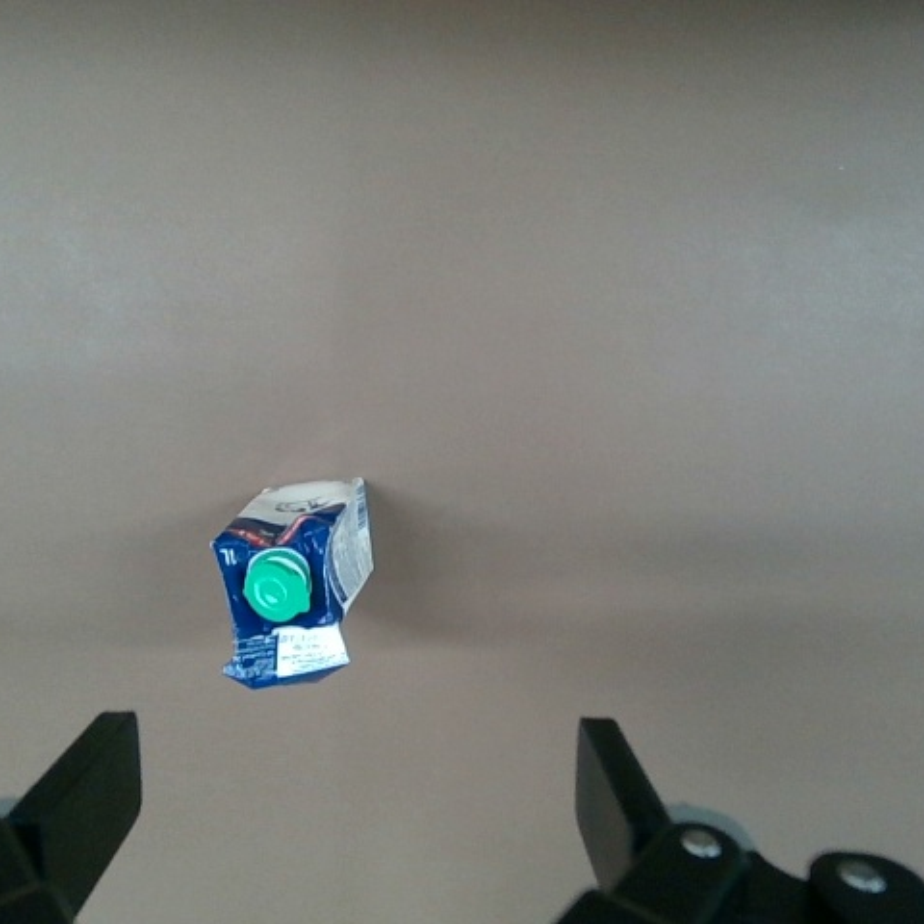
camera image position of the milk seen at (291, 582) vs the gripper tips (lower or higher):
higher
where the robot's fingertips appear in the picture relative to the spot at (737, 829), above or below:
above
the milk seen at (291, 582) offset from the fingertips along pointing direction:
8 inches
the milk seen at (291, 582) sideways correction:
2 inches left
